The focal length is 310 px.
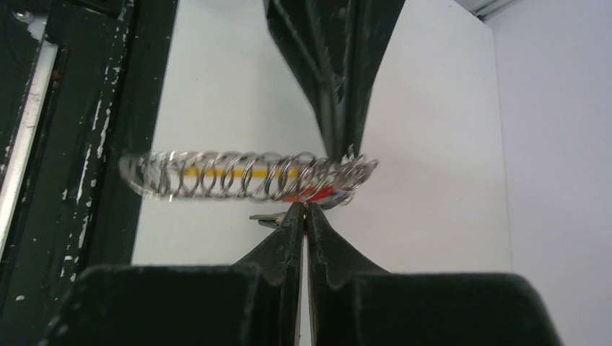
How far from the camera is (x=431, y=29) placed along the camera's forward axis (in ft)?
2.01

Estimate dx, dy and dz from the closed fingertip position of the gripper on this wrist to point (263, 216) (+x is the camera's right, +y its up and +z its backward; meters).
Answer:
(-0.049, -0.033, -0.205)

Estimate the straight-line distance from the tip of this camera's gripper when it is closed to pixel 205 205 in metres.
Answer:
0.21

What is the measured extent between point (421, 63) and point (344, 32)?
52.9 centimetres

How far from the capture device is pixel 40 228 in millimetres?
249

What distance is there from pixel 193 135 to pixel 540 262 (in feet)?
2.21

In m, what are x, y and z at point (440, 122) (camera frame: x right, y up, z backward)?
(0.246, 0.095, -0.579)

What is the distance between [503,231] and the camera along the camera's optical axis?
0.64 metres

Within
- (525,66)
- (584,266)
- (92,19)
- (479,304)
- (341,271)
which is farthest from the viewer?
(525,66)

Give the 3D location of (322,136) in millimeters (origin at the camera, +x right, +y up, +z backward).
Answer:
(7, 18, -152)

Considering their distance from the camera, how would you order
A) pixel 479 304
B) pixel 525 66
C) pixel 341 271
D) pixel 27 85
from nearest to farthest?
pixel 479 304 < pixel 341 271 < pixel 27 85 < pixel 525 66

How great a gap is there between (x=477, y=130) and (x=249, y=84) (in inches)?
19.88

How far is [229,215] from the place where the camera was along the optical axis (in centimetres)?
33.7

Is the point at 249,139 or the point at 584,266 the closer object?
the point at 249,139

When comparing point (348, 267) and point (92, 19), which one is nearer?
point (348, 267)

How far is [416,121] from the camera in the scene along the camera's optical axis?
0.54 m

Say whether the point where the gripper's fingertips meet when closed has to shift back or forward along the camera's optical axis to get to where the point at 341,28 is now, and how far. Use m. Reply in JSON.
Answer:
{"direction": "back", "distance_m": 0.039}

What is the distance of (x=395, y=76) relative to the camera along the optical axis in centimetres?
52.7

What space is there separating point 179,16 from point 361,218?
0.34 m

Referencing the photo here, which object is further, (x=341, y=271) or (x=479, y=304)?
(x=341, y=271)

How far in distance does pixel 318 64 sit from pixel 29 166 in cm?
26.5

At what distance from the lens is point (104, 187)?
28.1cm

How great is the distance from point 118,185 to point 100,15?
0.17 metres

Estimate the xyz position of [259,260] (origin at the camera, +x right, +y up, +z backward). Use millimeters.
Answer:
(-13, -23, -81)

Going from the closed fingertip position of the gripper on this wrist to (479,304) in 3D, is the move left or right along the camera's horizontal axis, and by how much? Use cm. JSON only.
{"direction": "right", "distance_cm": 1.9}

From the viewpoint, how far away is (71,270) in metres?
0.26

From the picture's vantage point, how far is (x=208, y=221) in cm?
32.4
